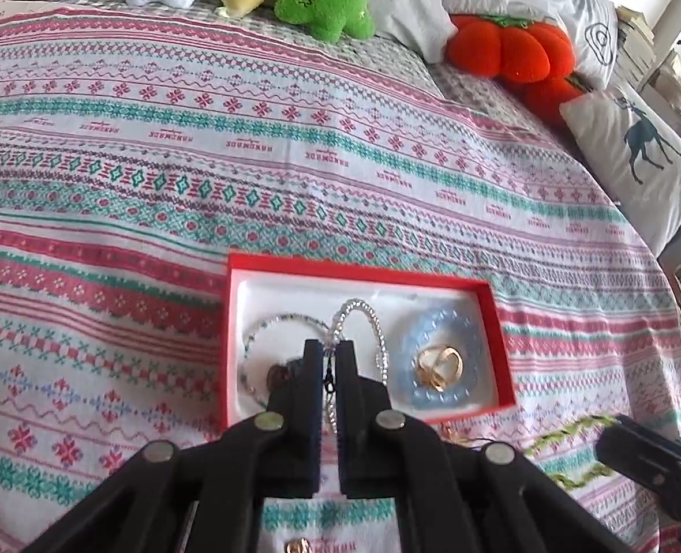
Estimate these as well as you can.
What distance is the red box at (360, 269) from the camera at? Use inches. 8.3
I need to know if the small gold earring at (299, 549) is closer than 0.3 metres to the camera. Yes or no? yes
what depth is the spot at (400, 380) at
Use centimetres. 20.3
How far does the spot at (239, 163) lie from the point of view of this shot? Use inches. 10.9
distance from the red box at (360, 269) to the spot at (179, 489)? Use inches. 6.4
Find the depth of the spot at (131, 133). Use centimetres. 25.4
